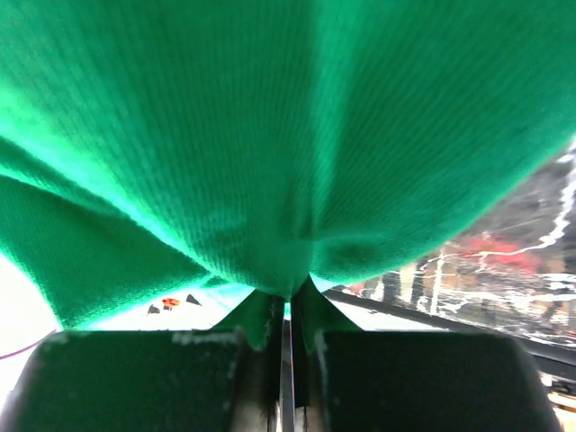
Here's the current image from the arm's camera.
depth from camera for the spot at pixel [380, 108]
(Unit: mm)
63
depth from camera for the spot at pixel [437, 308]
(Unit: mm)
177
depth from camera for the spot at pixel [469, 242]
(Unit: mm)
83
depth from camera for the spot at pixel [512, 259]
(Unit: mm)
86
